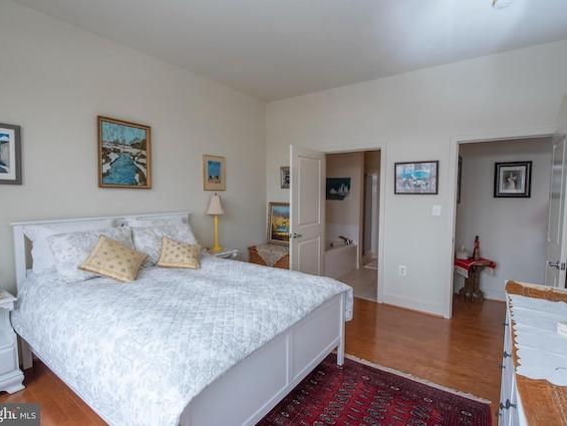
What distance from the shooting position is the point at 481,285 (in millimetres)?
3912

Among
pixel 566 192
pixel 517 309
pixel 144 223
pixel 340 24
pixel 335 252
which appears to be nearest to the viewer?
pixel 517 309

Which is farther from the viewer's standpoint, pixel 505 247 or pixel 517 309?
pixel 505 247

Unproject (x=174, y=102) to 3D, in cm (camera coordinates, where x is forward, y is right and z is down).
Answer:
(333, -120, -123)

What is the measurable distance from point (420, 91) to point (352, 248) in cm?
282

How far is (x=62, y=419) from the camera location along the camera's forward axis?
1.83 meters

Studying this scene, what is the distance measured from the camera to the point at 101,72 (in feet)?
8.88

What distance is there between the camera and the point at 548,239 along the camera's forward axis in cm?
277

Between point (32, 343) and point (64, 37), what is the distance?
2350mm

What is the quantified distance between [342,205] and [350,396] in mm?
4111

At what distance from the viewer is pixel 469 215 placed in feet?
13.2

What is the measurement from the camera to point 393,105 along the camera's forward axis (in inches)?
137

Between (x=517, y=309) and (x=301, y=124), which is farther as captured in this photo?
(x=301, y=124)

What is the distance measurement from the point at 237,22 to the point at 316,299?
7.37 ft

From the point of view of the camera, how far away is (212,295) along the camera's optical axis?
6.12 ft

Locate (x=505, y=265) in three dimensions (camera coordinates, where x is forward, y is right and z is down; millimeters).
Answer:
(3757, 2856, 677)

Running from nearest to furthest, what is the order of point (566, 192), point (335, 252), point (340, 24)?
1. point (566, 192)
2. point (340, 24)
3. point (335, 252)

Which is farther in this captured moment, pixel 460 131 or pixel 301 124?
pixel 301 124

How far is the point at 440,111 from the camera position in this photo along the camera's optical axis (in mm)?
3196

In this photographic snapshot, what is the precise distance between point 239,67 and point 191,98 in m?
0.68

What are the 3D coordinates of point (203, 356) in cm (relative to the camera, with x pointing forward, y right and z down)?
(124, -33, 59)

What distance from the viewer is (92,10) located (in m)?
2.31

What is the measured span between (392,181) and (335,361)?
2.15 meters
